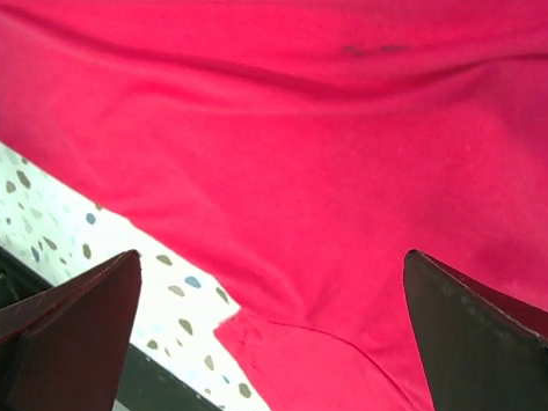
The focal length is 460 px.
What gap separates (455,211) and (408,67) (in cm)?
7.8

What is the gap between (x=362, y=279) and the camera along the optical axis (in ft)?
0.938

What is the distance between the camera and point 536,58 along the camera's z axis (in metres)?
0.191

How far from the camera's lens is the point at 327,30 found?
0.231 m

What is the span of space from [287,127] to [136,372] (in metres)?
0.356

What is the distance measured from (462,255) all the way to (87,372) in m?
0.202

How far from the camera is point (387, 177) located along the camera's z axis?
0.249m

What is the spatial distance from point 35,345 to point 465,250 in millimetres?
217

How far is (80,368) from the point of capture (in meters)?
0.102

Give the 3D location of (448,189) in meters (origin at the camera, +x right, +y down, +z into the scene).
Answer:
(0.090, -0.008, 0.234)

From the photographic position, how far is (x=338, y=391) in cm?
34.0

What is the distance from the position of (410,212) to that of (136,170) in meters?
0.212

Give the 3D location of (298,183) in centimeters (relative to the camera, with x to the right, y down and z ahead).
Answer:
(1.5, -1.4, 28.1)

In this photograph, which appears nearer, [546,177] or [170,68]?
[546,177]

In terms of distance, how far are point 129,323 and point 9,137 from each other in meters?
0.372

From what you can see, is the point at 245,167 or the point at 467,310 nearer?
the point at 467,310

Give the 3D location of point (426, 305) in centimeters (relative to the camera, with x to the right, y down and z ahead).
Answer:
(4.2, 2.8, 12.6)

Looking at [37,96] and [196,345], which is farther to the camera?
[196,345]

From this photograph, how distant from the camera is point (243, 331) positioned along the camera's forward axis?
1.208 ft

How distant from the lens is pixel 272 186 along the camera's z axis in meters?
0.292

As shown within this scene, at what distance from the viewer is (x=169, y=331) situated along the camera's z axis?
1.415ft

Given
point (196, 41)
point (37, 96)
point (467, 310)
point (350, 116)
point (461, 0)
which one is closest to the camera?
point (467, 310)

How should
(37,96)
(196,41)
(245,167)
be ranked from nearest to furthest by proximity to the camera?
(196,41), (245,167), (37,96)
